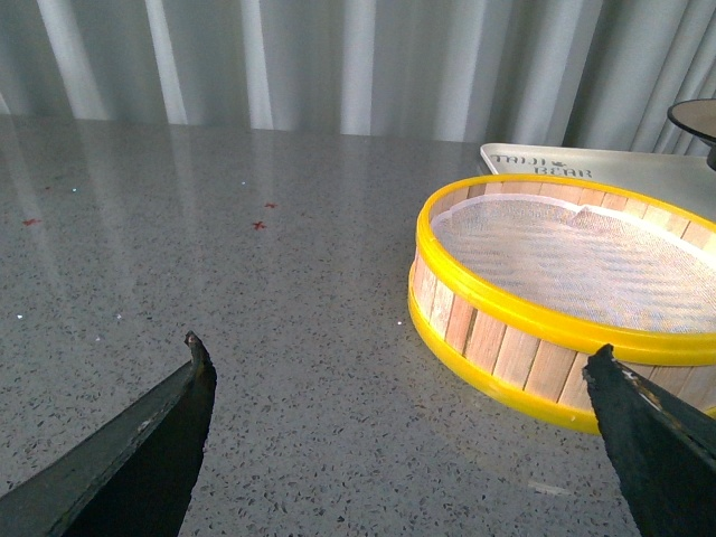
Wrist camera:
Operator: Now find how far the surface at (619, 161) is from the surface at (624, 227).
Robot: Straight line: 371 millimeters.
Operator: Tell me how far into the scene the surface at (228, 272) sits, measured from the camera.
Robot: I'd say 359 millimeters.
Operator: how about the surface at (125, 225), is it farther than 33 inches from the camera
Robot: no
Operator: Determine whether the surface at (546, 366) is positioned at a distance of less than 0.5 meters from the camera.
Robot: yes
